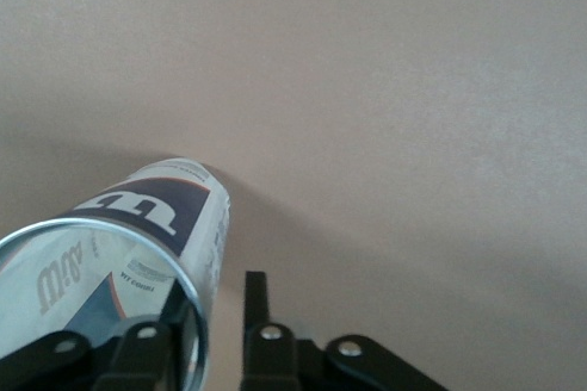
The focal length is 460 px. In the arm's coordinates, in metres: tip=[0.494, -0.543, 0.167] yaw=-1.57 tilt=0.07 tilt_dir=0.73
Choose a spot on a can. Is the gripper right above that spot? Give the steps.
Can: at (103, 280)
Going straight down, the gripper lands at: (247, 219)
Error right in the image: about -0.058 m
Error up in the image: about -0.001 m
Image right, in the arm's axes = (cos(yaw), sin(yaw)) = (cos(-1.57), sin(-1.57)) = (0.001, -1.000)
Image up, in the arm's axes = (-sin(yaw), cos(yaw)) = (1.000, 0.001)
Move = error right * image right + error up * image up = -0.058 * (0.001, -1.000) + (-0.001) * (1.000, 0.001) = (-0.001, 0.058) m
Target = tip + move = (0.494, -0.543) + (-0.001, 0.058) = (0.493, -0.485) m
Distance to move = sqrt((-0.001)^2 + 0.058^2) = 0.058 m
Lined up (within 0.02 m)? 0.058 >= 0.02, so no
